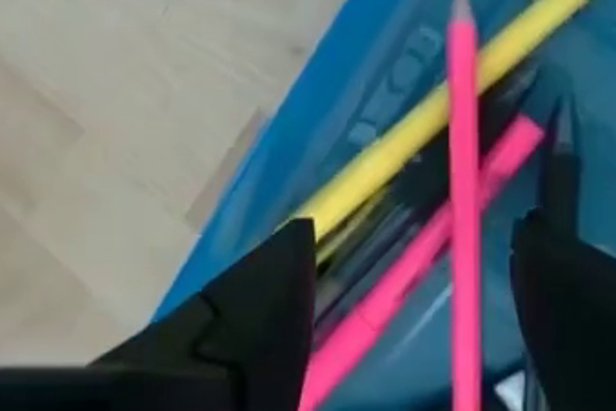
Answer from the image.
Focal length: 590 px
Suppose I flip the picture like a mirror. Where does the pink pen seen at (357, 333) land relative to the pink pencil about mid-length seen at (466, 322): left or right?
right
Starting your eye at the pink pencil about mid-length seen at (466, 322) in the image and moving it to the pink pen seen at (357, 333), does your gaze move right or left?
left
